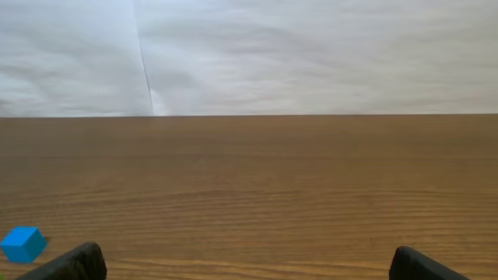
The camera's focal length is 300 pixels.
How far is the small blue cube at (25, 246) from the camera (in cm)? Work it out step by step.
True size ~ 3.9 cm
Endpoints: (10, 231), (36, 257)
Size in the image = sqrt((36 - 10)**2 + (257 - 231)**2) = 37 px
Distance from the camera = focal length * true size / size in the image = 300 * 3.9 / 37 = 31.6 cm
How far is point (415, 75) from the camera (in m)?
0.573
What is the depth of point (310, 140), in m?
0.531
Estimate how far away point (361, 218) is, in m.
0.364
